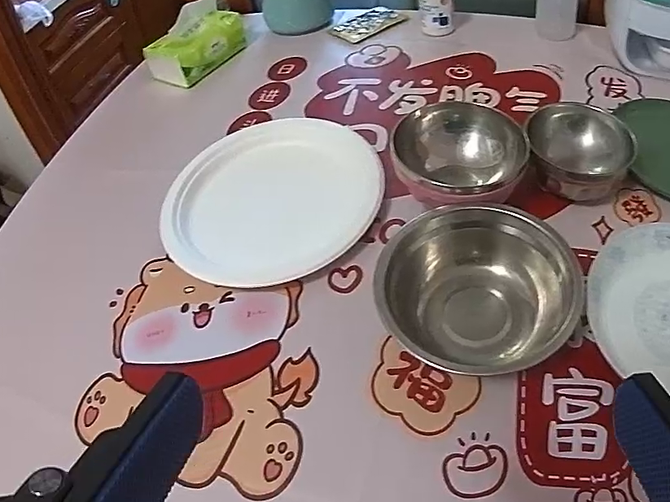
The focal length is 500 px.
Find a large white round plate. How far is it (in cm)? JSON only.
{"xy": [281, 197], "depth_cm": 49.5}
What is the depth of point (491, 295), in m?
0.40
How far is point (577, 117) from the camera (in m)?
0.47
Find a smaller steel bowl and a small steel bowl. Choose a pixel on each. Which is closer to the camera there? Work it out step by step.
Smaller steel bowl: pixel (453, 150), depth: about 46.2 cm
Small steel bowl: pixel (479, 289), depth: about 40.8 cm
Comparison: 40.8 < 46.2
Answer: small steel bowl
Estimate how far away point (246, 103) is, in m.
0.62
